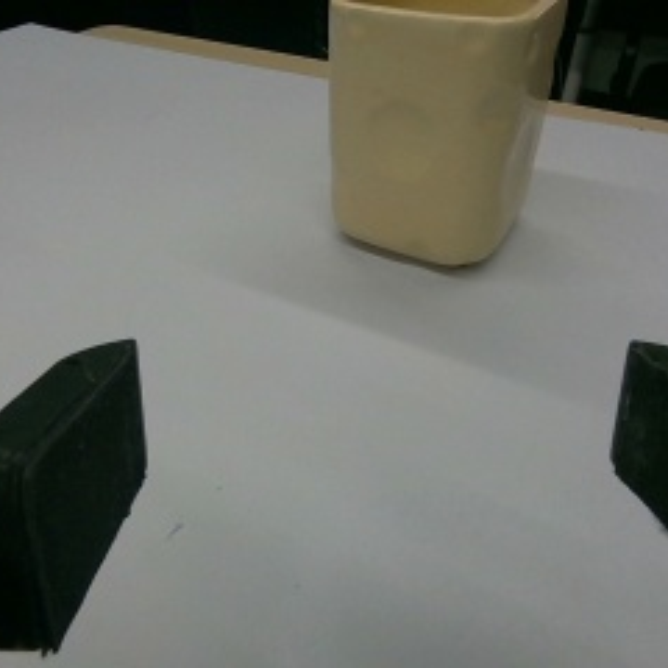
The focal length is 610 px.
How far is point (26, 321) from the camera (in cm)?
26.2
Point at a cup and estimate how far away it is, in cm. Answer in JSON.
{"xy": [441, 62], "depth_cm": 22.3}
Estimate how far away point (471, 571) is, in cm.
17.4
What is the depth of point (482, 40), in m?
0.21
